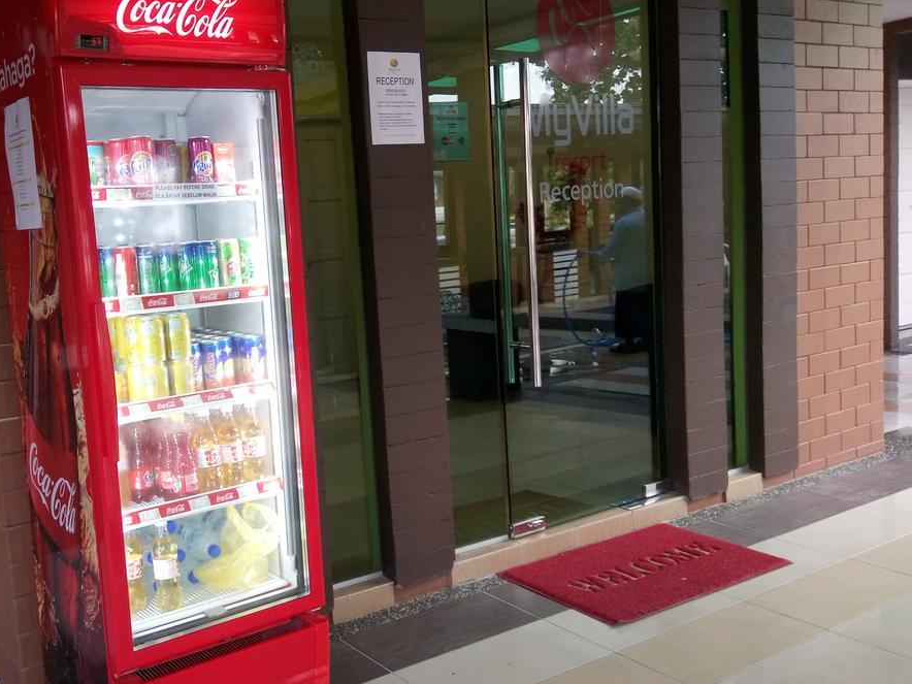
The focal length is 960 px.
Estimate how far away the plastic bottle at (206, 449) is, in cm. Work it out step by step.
Opposite edges: (201, 416), (212, 491)
True span ≈ 22.0 cm
Span in pixels = sqrt((212 - 201)^2 + (491 - 416)^2) = 76 px
Depth = focal length * true span / span in pixels = 960 * 22.0 / 76 = 277.9 cm
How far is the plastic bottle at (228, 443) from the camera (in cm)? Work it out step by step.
Opposite edges: (219, 408), (232, 486)
True span ≈ 23.1 cm
Span in pixels = sqrt((232 - 219)^2 + (486 - 408)^2) = 79 px
Depth = focal length * true span / span in pixels = 960 * 23.1 / 79 = 280.7 cm
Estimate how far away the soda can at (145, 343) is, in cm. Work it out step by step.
Opposite edges: (148, 315), (148, 365)
True span ≈ 14.0 cm
Span in pixels = 365 - 315 = 50 px
Depth = focal length * true span / span in pixels = 960 * 14.0 / 50 = 268.8 cm
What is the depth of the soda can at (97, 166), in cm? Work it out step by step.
Opposite edges: (95, 141), (100, 185)
True span ≈ 12.2 cm
Span in pixels = sqrt((100 - 95)^2 + (185 - 141)^2) = 44 px
Depth = focal length * true span / span in pixels = 960 * 12.2 / 44 = 266.2 cm
